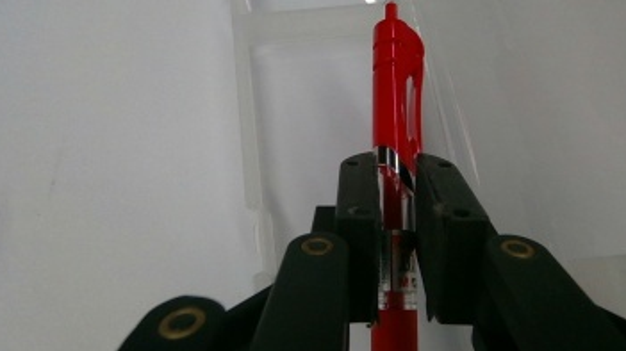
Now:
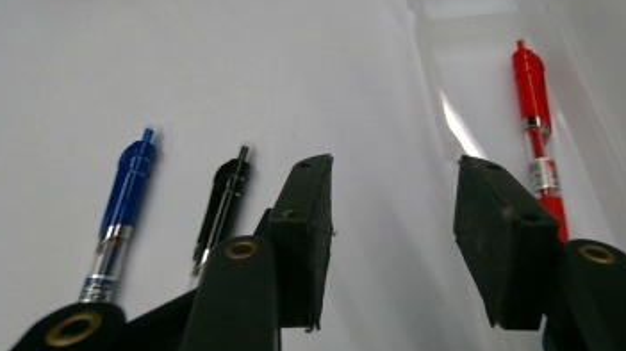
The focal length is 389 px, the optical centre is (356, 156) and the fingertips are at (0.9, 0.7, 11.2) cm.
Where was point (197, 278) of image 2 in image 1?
out of view
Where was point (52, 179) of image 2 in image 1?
out of view
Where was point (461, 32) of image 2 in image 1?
[303, 26]
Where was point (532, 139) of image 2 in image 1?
[383, 191]
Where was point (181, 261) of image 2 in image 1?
out of view
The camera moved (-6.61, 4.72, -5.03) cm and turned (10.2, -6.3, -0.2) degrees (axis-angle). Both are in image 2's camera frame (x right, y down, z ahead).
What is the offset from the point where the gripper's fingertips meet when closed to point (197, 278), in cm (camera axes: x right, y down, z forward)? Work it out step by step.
Same point in image 1: out of view, so can't triangulate
Estimated depth ≈ 17.2 cm
Right of the camera = (x - centre x) * depth / focal length = (197 - 356) * 17.2 / 389 = -7.0 cm
Down from the camera = (y - centre y) * depth / focal length = (278 - 156) * 17.2 / 389 = 5.4 cm
From the fingertips = (right, down, depth) - fingertips = (-7.0, 5.4, 17.2) - (0.9, 0.7, 11.2) = (-7.9, 4.7, 6.0) cm
Between the fingers? no
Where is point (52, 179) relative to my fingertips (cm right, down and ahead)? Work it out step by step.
Same point in image 1: out of view, so can't triangulate
Estimated depth ≈ 19.8 cm
Right of the camera = (x - centre x) * depth / focal length = (52 - 356) * 19.8 / 389 = -15.5 cm
Down from the camera = (y - centre y) * depth / focal length = (179 - 156) * 19.8 / 389 = 1.2 cm
From the fingertips = (right, down, depth) - fingertips = (-15.5, 1.2, 19.8) - (0.9, 0.7, 11.2) = (-16.4, 0.5, 8.6) cm
Between the fingers? no
